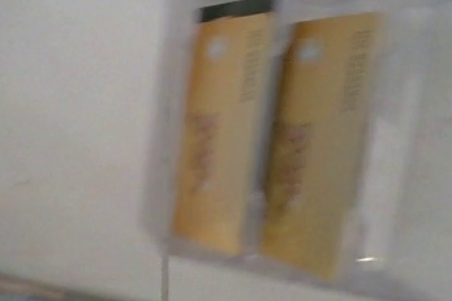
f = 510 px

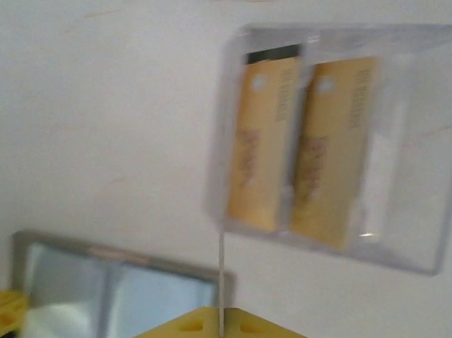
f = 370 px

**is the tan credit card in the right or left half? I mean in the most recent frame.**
Right

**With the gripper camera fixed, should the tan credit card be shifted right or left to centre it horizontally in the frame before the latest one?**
Left

